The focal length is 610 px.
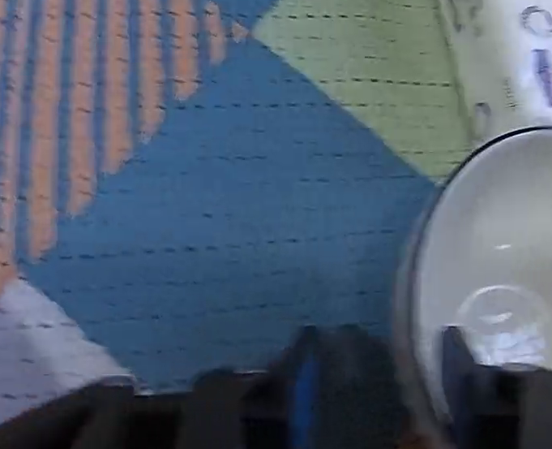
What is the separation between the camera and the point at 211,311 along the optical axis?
185 mm

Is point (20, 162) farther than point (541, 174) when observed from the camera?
Yes

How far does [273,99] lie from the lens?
215 mm

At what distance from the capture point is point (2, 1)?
0.204 m

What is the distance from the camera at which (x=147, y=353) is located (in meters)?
0.176

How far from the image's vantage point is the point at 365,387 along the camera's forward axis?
7.35 inches

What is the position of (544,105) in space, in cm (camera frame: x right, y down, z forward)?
(8.9, -4.0, 18.5)

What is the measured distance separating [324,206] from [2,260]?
4.26 inches

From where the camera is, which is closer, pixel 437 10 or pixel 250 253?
pixel 250 253

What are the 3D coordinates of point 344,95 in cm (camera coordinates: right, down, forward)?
(2.5, -4.8, 22.3)

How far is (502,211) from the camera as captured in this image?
0.161 m

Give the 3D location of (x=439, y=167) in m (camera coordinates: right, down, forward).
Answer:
(0.061, -0.021, 0.221)

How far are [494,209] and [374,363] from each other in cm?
6.4

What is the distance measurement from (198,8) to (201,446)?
0.182m

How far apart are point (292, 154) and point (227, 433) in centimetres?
13.8

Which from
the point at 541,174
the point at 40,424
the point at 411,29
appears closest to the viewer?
the point at 40,424

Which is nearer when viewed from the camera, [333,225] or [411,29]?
[333,225]

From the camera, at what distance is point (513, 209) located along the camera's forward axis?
161mm

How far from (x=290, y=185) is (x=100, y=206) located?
0.210ft

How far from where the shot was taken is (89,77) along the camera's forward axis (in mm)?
202

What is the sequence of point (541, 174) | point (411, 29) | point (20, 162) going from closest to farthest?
point (541, 174)
point (20, 162)
point (411, 29)

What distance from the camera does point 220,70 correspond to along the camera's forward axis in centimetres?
21.5

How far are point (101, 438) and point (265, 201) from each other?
5.07 inches
